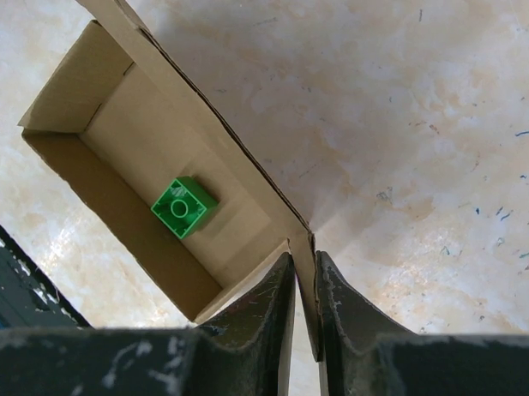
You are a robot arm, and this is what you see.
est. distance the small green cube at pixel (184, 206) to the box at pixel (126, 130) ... 76 millimetres
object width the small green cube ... 36 millimetres
